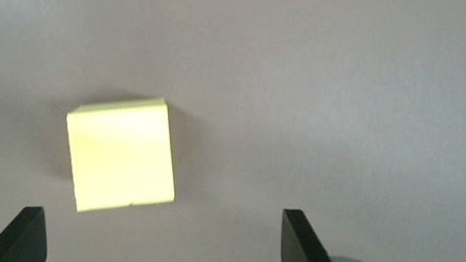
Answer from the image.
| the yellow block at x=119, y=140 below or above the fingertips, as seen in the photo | above |
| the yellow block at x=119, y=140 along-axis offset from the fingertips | 9 cm |
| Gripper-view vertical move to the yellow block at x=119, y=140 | up |
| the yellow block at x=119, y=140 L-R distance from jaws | 3 cm left |
